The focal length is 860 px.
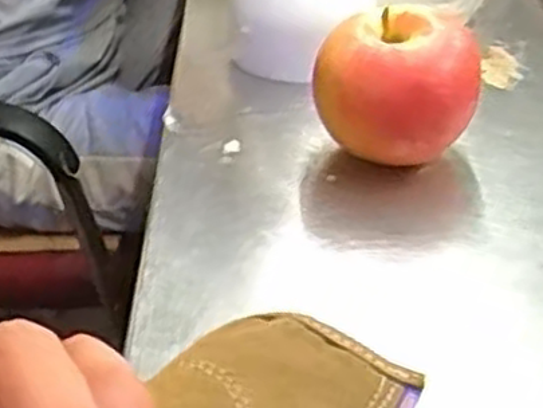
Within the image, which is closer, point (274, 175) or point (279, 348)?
point (279, 348)

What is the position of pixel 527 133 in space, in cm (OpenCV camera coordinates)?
(13.0, -3.8, 46.9)

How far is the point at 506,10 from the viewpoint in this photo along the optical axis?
0.60 m

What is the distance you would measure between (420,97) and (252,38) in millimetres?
144

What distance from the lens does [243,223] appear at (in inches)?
15.93

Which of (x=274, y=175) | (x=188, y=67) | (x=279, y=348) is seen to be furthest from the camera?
(x=188, y=67)

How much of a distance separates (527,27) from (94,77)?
1.706 feet

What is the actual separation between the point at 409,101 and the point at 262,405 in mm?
214

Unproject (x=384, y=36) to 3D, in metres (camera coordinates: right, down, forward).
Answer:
(0.052, -0.080, 0.415)

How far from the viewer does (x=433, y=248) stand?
39.1cm

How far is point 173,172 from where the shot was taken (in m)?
0.44

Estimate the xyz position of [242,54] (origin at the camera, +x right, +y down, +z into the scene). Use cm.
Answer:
(-1.9, -9.1, 51.9)

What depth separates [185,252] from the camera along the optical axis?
1.261 ft

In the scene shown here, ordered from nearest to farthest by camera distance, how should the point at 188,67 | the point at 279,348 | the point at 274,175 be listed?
the point at 279,348
the point at 274,175
the point at 188,67

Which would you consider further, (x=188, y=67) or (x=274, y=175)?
(x=188, y=67)

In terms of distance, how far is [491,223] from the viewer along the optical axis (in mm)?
407

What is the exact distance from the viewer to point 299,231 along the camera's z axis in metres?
0.40

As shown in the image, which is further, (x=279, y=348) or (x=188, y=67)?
(x=188, y=67)

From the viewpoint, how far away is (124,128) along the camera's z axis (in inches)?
32.02

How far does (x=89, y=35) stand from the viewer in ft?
3.05

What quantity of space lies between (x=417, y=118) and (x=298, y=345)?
0.614 feet

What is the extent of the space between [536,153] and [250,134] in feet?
0.47

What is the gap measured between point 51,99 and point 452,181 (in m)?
0.56
